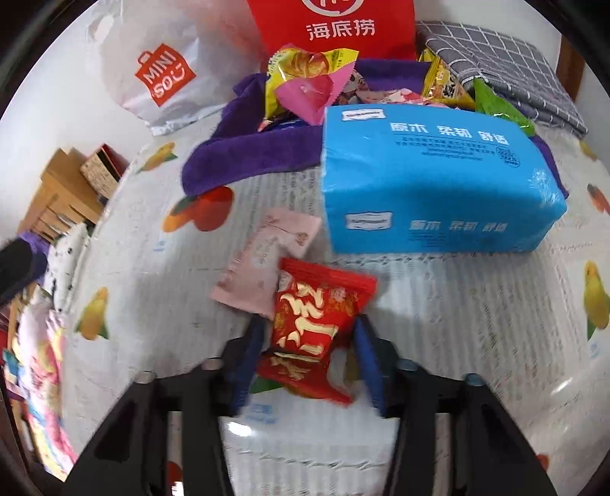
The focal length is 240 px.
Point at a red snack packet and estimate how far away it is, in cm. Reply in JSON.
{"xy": [318, 300], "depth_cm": 11.1}
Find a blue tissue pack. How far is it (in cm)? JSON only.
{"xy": [414, 178], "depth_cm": 9.7}
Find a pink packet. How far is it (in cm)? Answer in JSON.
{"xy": [246, 286], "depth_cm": 13.4}
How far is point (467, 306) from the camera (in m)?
0.12
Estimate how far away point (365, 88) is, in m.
0.22
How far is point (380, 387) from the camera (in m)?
0.07
